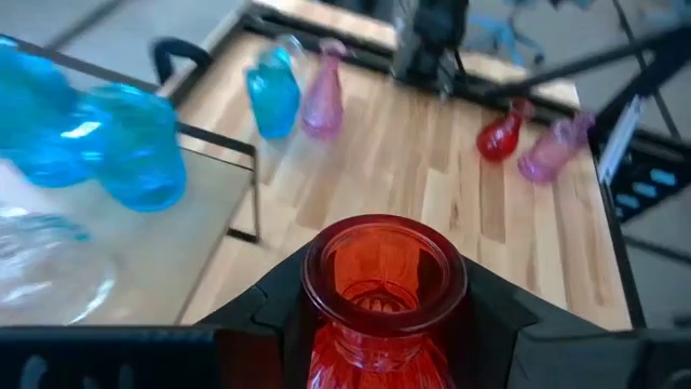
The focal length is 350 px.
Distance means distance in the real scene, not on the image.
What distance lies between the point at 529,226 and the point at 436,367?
52.9 cm

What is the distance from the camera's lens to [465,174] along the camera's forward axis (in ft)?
1.918

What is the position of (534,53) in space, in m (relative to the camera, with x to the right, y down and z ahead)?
(1.339, -1.028, 2.479)

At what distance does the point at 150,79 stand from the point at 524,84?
5.783 ft

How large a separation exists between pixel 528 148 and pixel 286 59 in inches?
18.31

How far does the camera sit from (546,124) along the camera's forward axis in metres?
0.696

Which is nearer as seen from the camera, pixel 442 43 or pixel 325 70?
pixel 325 70

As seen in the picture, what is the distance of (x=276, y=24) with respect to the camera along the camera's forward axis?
711 mm

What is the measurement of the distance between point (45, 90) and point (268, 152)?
307 mm

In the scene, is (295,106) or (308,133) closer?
(295,106)

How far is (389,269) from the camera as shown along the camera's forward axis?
0.095 m

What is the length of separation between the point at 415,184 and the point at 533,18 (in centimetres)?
304.4

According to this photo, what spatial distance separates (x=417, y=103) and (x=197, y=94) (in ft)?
1.289

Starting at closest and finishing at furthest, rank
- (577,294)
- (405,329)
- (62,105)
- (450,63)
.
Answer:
1. (405,329)
2. (62,105)
3. (577,294)
4. (450,63)

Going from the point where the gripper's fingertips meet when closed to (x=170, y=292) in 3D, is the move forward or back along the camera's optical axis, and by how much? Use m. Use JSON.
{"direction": "forward", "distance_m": 0.149}

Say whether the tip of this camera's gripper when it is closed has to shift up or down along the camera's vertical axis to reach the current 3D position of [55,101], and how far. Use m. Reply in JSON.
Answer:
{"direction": "up", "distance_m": 0.088}

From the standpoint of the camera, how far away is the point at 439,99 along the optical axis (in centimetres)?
68.4

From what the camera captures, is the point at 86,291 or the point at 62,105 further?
the point at 62,105

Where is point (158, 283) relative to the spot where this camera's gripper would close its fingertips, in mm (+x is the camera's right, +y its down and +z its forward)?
(-151, 45, 150)

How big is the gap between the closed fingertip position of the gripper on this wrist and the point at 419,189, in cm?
45.2

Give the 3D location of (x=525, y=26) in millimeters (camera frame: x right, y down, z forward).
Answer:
(1399, -1346, 2730)

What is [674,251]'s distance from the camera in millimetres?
1687

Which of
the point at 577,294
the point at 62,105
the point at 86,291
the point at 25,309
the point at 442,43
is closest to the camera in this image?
the point at 25,309

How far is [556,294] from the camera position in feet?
1.595

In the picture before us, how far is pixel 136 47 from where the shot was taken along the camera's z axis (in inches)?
73.34

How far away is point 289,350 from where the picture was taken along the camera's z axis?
0.198ft

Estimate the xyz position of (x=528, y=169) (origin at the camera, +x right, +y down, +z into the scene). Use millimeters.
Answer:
(313, -49, 602)
